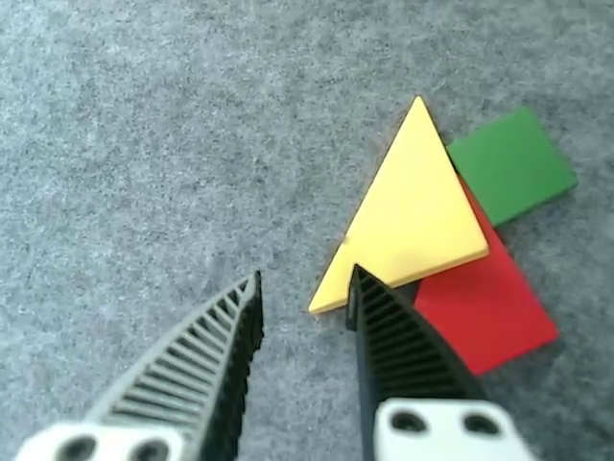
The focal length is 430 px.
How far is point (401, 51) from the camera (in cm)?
18.8
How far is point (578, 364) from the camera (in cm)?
15.3
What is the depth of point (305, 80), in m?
0.192
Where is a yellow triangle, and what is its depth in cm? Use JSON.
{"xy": [413, 216], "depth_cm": 15.8}
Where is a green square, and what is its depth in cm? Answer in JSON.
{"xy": [513, 163], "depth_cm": 16.2}
